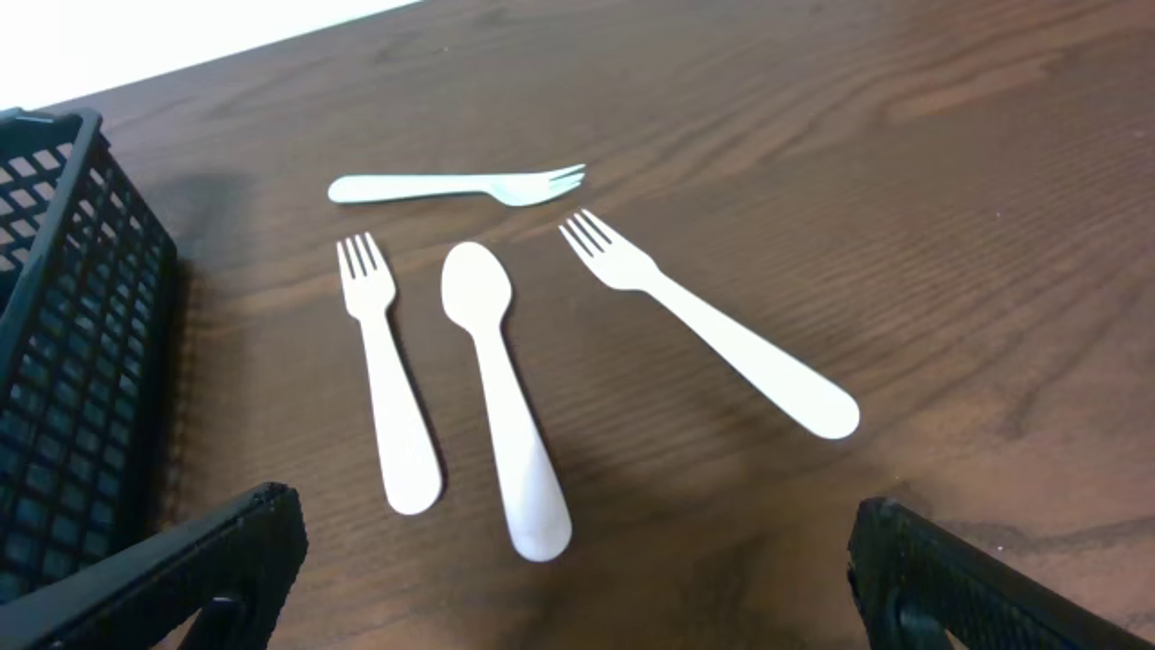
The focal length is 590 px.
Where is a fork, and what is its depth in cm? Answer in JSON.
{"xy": [816, 403], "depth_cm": 23.0}
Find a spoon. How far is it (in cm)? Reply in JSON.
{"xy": [475, 280], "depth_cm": 29.9}
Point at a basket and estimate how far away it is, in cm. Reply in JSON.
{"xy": [85, 242], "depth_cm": 25.3}
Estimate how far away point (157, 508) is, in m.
0.24
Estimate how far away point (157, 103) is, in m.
0.48
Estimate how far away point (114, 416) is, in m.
0.24
